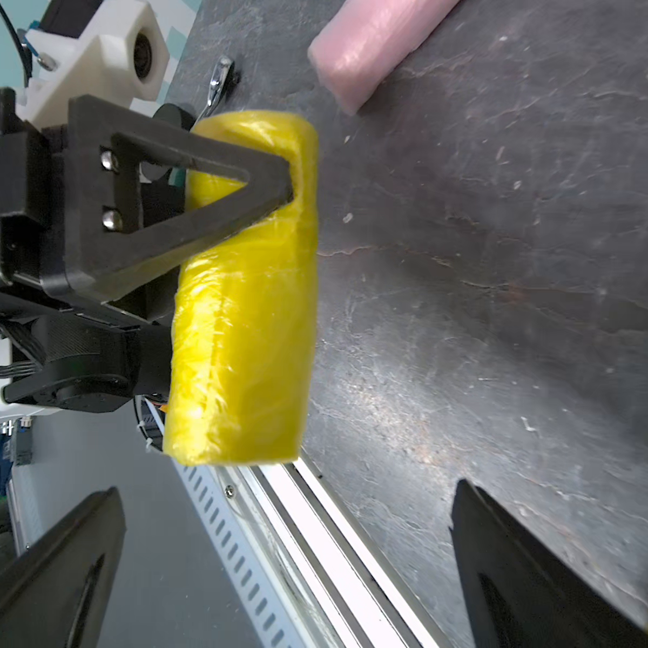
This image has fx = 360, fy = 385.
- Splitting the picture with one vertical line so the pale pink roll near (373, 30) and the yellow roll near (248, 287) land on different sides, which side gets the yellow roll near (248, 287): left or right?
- Left
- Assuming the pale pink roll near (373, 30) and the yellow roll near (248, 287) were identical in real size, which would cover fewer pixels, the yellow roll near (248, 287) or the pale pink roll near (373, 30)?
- The pale pink roll
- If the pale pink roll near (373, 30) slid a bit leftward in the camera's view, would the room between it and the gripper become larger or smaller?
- Smaller
